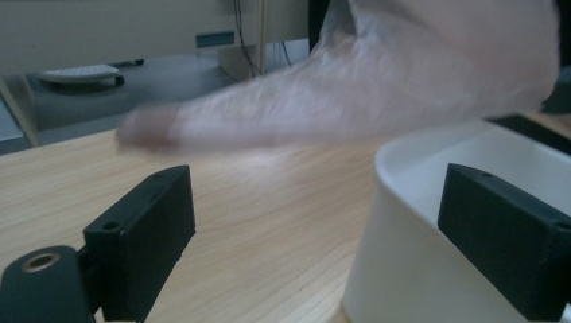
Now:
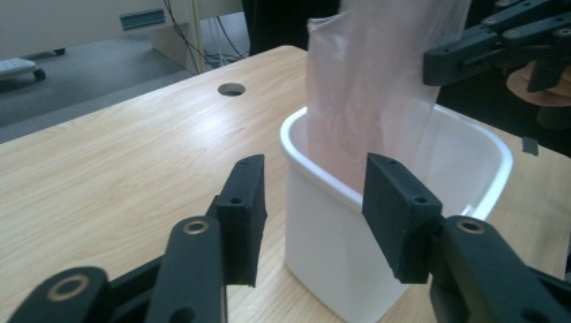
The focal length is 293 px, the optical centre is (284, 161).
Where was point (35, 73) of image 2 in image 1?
[116, 79]
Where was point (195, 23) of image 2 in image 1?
[261, 46]
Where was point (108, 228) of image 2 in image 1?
hidden
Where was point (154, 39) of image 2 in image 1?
[221, 58]
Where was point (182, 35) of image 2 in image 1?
[247, 56]
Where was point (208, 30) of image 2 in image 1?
[271, 53]
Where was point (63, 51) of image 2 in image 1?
[142, 62]
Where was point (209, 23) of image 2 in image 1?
[273, 47]
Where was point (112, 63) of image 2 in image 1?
[181, 76]
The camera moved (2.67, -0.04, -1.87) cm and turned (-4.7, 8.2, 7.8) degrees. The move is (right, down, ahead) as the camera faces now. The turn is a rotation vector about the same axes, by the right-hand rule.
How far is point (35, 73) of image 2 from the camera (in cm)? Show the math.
In image 1: (116, 79)
Lens distortion: small
With the camera's turn undone = (116, 79) rotated by (4.7, -8.2, -7.8) degrees = (36, 72)
Disparity in x = 36 − 35 = 1 px, too small to triangulate
Depth by eye ≈ 154.4 cm
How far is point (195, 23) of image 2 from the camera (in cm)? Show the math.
In image 1: (261, 46)
Lens distortion: small
With the camera's turn undone = (261, 46) rotated by (4.7, -8.2, -7.8) degrees = (198, 21)
Disparity in x = 198 − 195 = 3 px, too small to triangulate
Depth by eye ≈ 152.8 cm
